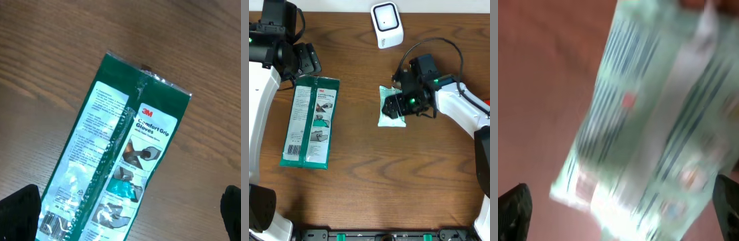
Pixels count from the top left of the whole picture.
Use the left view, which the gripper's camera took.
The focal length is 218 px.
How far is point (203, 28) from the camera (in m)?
0.322
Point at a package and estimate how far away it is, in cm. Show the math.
Pixel: (114, 167)
Edges: (65, 143), (148, 181)
Span in the image = sqrt((148 - 65)^2 + (181 - 143)^2) = 91 px
Physical span: about 12.9 cm
Distance from the camera = focal length * physical span / span in the image = 218 * 12.9 / 91 = 30.9 cm
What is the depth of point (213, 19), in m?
0.323
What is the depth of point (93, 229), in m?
0.306
